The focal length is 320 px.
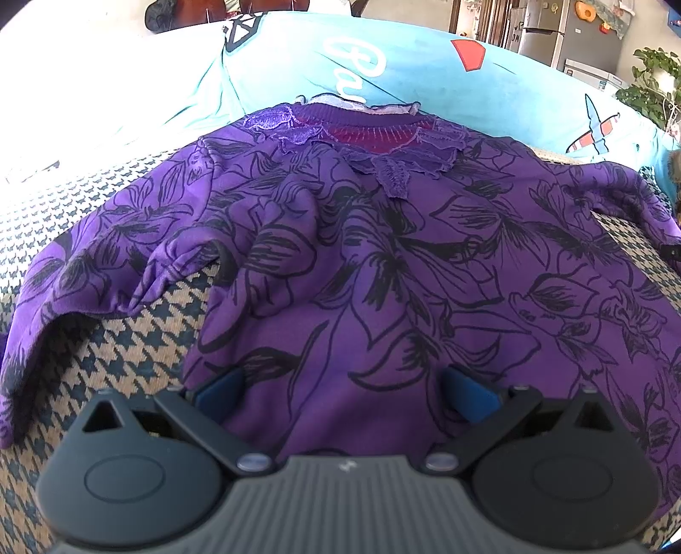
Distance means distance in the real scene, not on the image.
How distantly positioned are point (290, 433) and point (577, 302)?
209 mm

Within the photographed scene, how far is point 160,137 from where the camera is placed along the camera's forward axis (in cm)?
34.4

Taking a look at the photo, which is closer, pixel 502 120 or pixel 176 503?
pixel 176 503

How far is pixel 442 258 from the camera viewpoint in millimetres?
205

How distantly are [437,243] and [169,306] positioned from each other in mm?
188

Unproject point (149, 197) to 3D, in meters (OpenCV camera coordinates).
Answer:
(-0.182, -0.089, 0.240)

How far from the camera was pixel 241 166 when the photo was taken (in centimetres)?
26.6

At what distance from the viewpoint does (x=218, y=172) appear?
0.856ft

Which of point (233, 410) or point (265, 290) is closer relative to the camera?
point (233, 410)

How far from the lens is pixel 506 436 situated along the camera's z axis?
0.222 ft

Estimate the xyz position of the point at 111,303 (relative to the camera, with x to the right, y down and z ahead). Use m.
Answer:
(-0.147, 0.006, 0.158)

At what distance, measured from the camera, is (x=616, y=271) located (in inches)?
8.78

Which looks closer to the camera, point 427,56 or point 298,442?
point 298,442

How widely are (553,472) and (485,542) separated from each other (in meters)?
0.024

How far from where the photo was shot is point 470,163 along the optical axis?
0.318 metres

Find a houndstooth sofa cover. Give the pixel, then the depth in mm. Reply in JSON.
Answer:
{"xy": [139, 341], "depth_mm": 168}

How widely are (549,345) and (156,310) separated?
24.0cm

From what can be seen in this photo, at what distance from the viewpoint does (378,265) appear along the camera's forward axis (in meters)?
0.147
